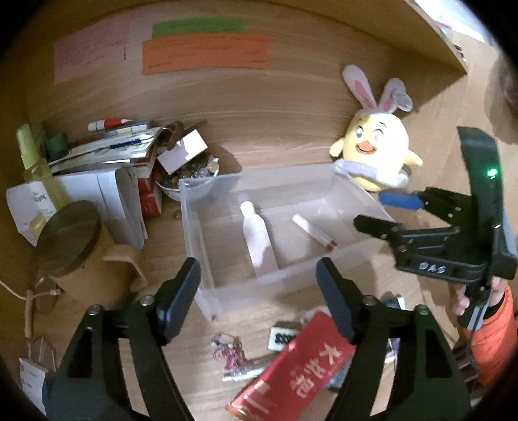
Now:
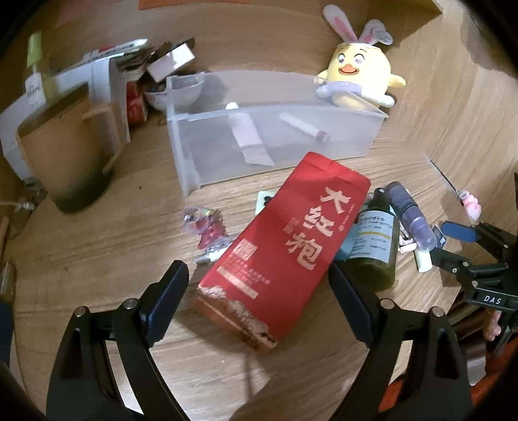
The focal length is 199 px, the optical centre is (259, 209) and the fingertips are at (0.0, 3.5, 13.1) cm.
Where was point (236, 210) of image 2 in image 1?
[252, 337]
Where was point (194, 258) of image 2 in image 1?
[222, 376]
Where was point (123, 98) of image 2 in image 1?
[136, 199]
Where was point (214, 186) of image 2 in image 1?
[233, 312]
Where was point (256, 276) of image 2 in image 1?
[268, 402]
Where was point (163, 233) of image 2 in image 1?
[194, 354]
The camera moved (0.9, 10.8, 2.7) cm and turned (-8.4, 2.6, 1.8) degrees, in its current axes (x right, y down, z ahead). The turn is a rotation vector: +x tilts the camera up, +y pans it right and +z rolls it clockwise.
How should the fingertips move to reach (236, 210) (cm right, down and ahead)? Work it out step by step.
Match in image 1: (252, 337)
Lens distortion: too large to triangulate
Depth ≈ 17.1 cm
Right of the camera = (x − centre x) × depth / focal length = (236 − 259) × 17.1 / 199 = -2.0 cm
Down from the camera = (y − centre y) × depth / focal length = (210 − 209) × 17.1 / 199 = 0.1 cm
Offset = (right, down, depth) − fingertips = (-2.0, 0.1, 17.1) − (0.0, 3.5, 13.1) = (-2.0, -3.4, 4.0) cm
Would the fingertips close on that exact spot? no
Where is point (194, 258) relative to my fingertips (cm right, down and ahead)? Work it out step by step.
Match in image 1: (222, 376)
Lens distortion: too large to triangulate
Depth ≈ 13.8 cm
Right of the camera ≈ -4.7 cm
Down from the camera ≈ 3.6 cm
Offset = (right, down, depth) − fingertips = (-4.7, 3.6, 13.8) − (0.0, 3.5, 13.1) = (-4.7, 0.1, 0.7) cm
Would the fingertips close on that exact spot? maybe
